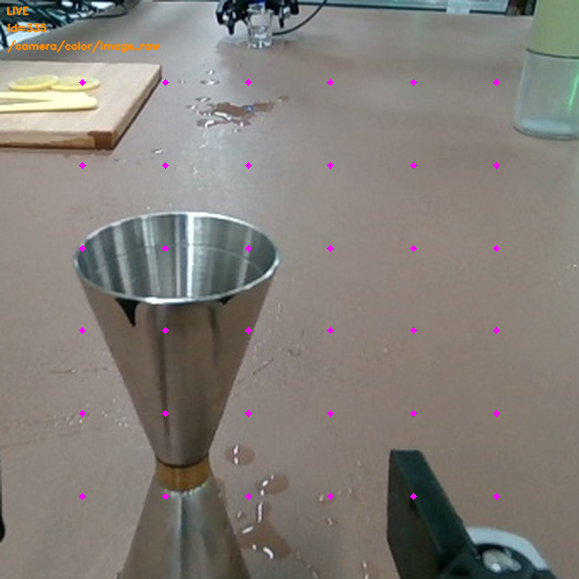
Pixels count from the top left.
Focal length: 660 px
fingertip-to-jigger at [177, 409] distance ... 0.02 m.
